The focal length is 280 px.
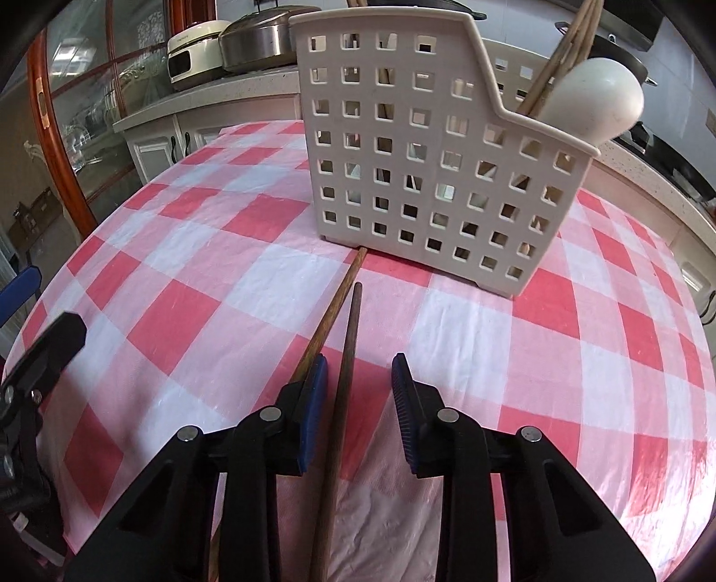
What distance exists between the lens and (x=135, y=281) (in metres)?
0.170

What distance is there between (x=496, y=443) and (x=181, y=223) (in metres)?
0.280

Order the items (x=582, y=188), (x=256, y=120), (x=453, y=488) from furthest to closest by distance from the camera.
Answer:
1. (x=256, y=120)
2. (x=582, y=188)
3. (x=453, y=488)

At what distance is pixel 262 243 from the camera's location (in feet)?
0.625

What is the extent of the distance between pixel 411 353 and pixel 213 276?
13.7 cm

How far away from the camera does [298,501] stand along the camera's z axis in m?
0.091

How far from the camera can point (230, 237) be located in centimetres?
19.6

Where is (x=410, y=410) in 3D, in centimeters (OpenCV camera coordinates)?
(1.6, 3.5, 7.9)

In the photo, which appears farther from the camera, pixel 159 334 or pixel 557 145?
pixel 159 334

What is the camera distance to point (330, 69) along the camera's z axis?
0.315 feet

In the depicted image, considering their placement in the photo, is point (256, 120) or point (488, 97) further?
point (256, 120)

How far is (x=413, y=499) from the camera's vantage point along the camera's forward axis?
9.2 cm

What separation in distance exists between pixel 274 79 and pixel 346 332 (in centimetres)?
44.5

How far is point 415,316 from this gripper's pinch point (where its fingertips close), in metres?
0.045

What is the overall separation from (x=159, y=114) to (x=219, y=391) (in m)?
0.749

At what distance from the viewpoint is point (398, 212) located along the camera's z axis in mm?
147

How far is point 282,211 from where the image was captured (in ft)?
0.709

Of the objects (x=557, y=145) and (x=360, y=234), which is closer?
(x=557, y=145)

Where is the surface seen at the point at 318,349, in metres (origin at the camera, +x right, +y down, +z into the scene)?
(-0.021, 0.027, 0.137)

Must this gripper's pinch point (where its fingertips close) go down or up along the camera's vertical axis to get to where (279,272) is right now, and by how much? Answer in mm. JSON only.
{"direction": "up", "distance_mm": 51}

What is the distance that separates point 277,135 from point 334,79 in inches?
12.23

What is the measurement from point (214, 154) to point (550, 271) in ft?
1.425

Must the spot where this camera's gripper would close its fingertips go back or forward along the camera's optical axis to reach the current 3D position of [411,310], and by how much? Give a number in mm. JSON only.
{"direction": "forward", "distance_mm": 24}

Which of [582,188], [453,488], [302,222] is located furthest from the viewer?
[582,188]

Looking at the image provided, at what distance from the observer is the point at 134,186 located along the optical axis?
33.27 inches

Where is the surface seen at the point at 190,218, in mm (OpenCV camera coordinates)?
(-160, -74, 219)

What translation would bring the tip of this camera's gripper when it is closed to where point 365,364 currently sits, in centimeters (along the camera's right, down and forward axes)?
(0.2, -0.3, 0.4)
